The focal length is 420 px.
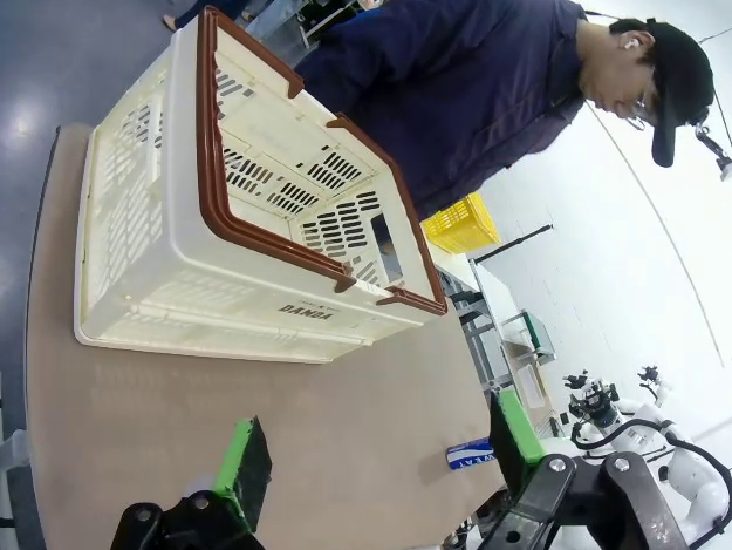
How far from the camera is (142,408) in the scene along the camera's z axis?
1.209 feet

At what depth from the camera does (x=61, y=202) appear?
36.0 centimetres

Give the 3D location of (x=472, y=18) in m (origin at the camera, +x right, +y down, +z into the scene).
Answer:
(0.180, -0.432, 0.611)

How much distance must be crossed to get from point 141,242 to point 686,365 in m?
3.70

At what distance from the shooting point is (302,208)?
0.67 m

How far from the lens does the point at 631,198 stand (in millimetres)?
3041

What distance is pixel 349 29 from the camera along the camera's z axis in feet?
2.08

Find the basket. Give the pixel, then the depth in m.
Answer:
(144,230), 0.314 m

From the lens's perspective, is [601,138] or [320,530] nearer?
[320,530]

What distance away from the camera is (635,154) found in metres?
3.04

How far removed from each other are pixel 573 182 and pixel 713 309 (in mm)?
1632

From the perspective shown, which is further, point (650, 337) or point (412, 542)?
point (650, 337)

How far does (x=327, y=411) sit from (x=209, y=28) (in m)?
0.56

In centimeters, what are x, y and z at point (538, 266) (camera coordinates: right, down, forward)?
(147.5, -7.6, 344.2)

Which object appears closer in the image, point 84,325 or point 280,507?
point 84,325

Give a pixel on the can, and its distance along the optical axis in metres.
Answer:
[471,456], 0.869 metres

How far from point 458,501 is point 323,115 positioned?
0.86 metres

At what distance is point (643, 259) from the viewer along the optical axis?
2.96m

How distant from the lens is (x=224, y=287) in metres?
0.33
